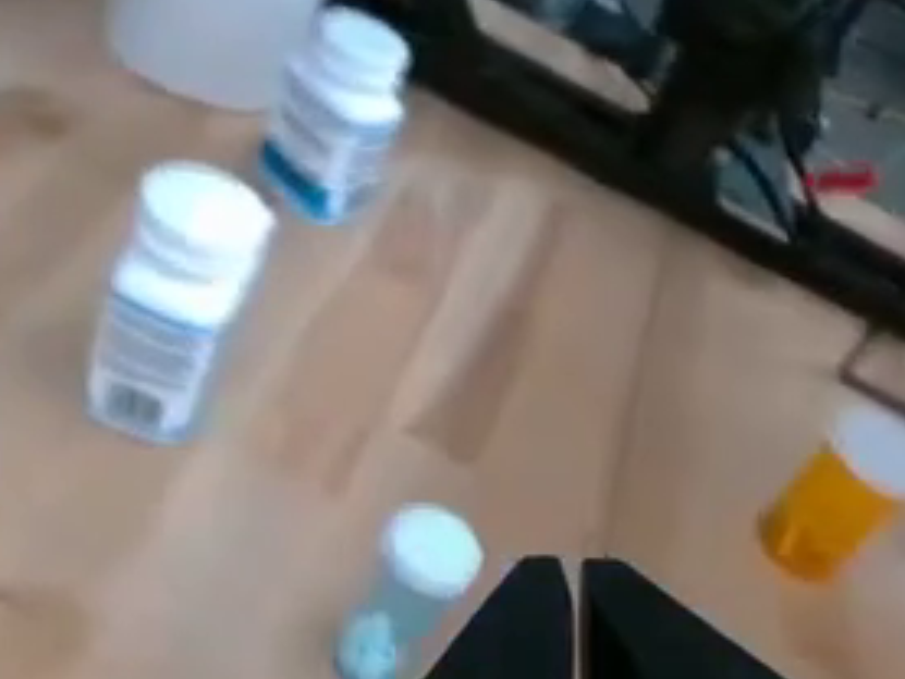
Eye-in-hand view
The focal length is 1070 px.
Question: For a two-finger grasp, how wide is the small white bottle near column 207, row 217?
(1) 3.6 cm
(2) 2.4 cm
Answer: 1

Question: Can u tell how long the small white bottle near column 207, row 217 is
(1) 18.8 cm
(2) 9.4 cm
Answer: 2

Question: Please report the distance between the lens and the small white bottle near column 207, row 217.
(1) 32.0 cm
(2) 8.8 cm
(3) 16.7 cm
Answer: 1

